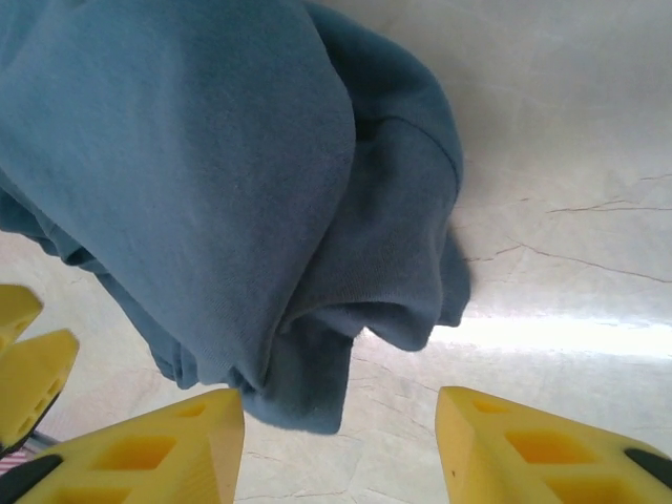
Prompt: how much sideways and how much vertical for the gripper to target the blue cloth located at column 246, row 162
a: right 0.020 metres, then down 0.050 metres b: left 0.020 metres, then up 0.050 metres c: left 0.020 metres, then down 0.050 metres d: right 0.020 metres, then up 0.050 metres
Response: b

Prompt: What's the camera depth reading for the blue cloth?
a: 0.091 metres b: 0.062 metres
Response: a

